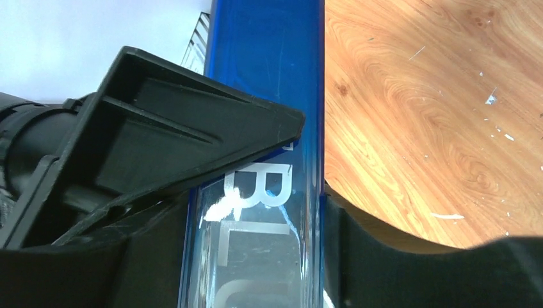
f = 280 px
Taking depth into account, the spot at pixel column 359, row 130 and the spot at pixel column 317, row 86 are 279 mm apart.
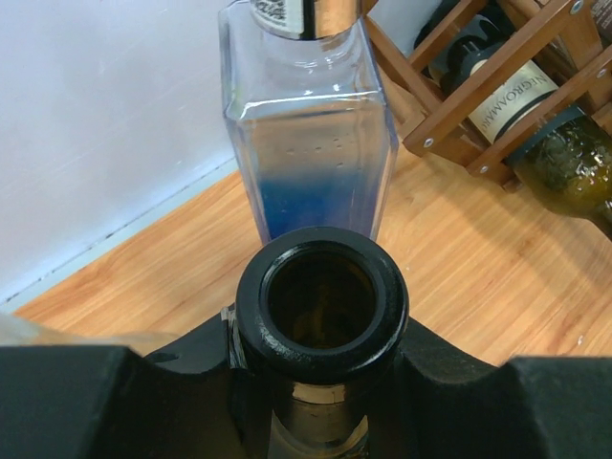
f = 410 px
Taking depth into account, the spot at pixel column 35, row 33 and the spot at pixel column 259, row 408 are 294 mm apart.
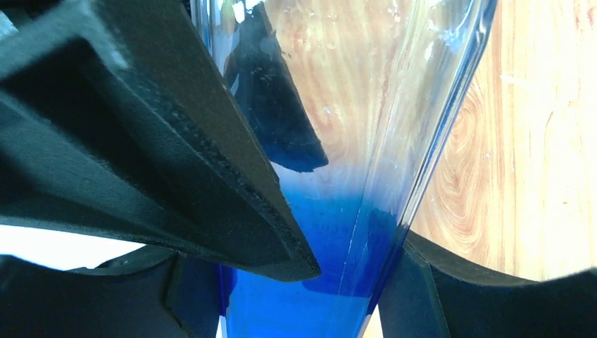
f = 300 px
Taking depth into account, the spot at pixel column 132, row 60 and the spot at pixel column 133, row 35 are 4 mm apart.
